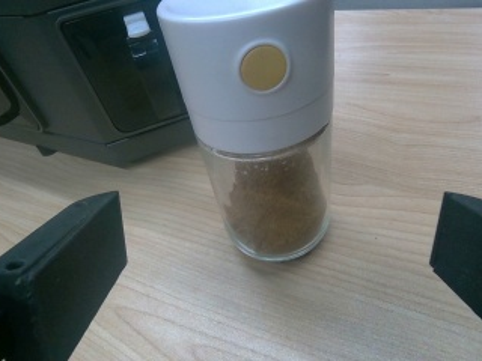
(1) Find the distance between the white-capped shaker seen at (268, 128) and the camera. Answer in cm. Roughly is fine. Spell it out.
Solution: Eleven centimetres.
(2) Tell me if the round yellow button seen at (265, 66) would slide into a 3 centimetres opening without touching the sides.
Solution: Yes.
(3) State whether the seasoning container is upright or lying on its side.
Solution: Upright
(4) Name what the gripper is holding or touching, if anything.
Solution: Nothing
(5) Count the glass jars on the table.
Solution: There is one glass jar.
